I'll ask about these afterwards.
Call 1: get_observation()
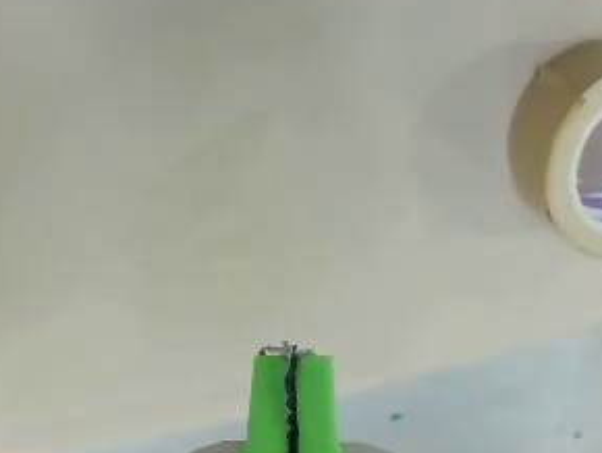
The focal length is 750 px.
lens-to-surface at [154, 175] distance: 15.1 inches.
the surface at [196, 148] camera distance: 15.1 inches.
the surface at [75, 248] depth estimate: 15.5 inches.
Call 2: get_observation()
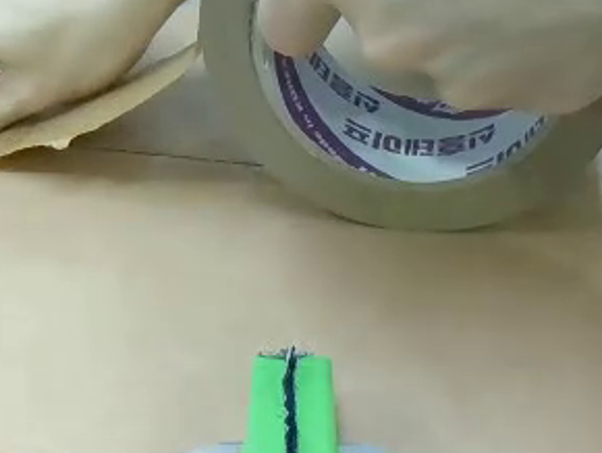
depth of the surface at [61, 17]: 9.3 inches.
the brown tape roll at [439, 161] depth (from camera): 8.5 inches.
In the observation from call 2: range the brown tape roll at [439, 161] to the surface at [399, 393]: 3.0 inches.
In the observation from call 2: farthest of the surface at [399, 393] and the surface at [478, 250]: The surface at [478, 250].
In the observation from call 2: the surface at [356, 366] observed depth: 7.1 inches.
